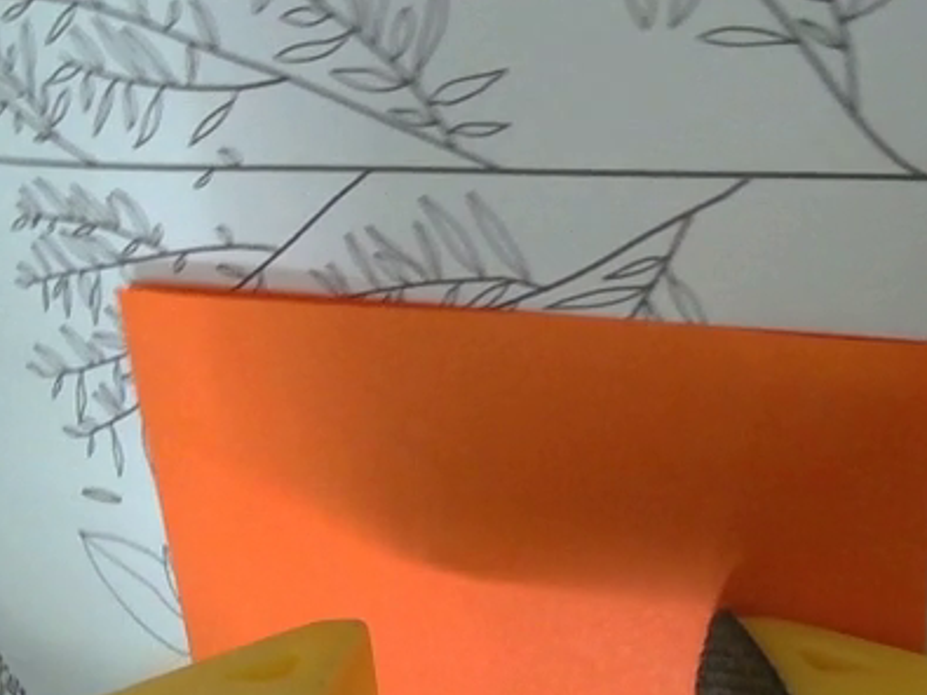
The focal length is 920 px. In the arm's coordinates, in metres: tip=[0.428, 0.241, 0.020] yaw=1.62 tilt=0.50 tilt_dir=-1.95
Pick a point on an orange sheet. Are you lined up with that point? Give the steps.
Orange sheet: pixel (538, 496)
Going straight down, the gripper lands at: (577, 625)
Offset right in the image: about -0.004 m
Offset up in the image: about 0.014 m
Image right, in the arm's axes = (cos(yaw), sin(yaw)) = (cos(1.62), sin(1.62)) = (-0.049, 0.999)
Image up, in the arm's axes = (-sin(yaw), cos(yaw)) = (-0.999, -0.049)
Move = offset right * image right + offset up * image up = -0.004 * (-0.049, 0.999) + 0.014 * (-0.999, -0.049) = (-0.014, -0.005) m
Goal = tip + move = (0.428, 0.241) + (-0.014, -0.005) = (0.414, 0.236) m
Length of the move = sqrt((-0.014)^2 + (-0.005)^2) = 0.015 m
Lined up (within 0.02 m)? 0.015 < 0.02, so yes
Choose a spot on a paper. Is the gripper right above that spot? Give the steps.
Paper: pixel (860, 38)
Going straight down, the gripper lands at: (577, 625)
Offset right in the image: about 0.025 m
Offset up in the image: about 0.060 m
Image right, in the arm's axes = (cos(yaw), sin(yaw)) = (cos(1.62), sin(1.62)) = (-0.049, 0.999)
Image up, in the arm's axes = (-sin(yaw), cos(yaw)) = (-0.999, -0.049)
Move = offset right * image right + offset up * image up = 0.025 * (-0.049, 0.999) + 0.060 * (-0.999, -0.049) = (-0.061, 0.022) m
Goal = tip + move = (0.428, 0.241) + (-0.061, 0.022) = (0.367, 0.263) m
Length of the move = sqrt((-0.061)^2 + 0.022^2) = 0.065 m
Lined up (within 0.02 m)? 0.065 >= 0.02, so no
